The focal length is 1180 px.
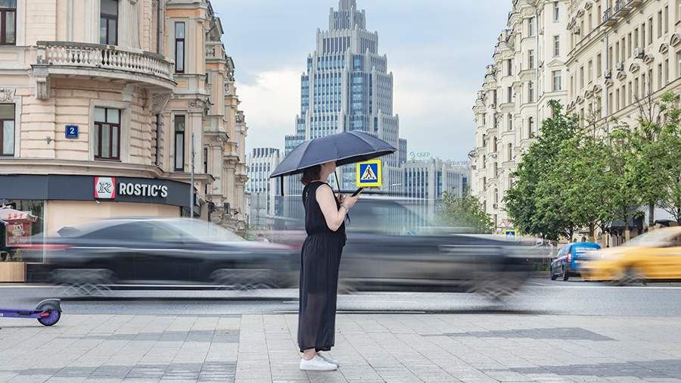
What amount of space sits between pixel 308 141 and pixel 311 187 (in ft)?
2.07

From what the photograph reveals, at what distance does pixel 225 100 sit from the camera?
78062 millimetres

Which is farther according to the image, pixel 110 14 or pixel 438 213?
pixel 110 14

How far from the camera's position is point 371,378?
9125 mm

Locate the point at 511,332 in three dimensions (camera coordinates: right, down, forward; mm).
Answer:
(1963, 1616, 13477)

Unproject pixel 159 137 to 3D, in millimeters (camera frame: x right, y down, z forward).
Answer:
(-6864, -2049, 44562)

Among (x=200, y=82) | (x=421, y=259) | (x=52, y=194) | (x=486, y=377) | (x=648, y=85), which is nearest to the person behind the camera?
(x=486, y=377)

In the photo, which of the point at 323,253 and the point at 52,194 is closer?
the point at 323,253

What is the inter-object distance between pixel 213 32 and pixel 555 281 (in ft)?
109

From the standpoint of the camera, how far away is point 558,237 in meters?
71.9

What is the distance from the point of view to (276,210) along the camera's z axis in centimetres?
2258

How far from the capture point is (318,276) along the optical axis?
9703 mm

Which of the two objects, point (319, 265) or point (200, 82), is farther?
point (200, 82)

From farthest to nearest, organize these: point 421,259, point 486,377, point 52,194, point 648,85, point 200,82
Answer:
point 648,85, point 200,82, point 52,194, point 421,259, point 486,377

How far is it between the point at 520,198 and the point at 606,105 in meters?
7.83

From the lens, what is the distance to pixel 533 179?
7188 cm

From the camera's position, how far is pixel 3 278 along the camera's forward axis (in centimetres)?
3134

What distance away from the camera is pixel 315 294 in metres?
9.72

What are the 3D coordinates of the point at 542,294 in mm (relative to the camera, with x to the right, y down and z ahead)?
(4373, 2224, 25516)

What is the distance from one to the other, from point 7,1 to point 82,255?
19260mm

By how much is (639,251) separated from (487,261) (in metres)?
12.6

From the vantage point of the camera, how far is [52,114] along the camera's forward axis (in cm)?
3672

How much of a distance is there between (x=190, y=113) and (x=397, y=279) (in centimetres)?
3168
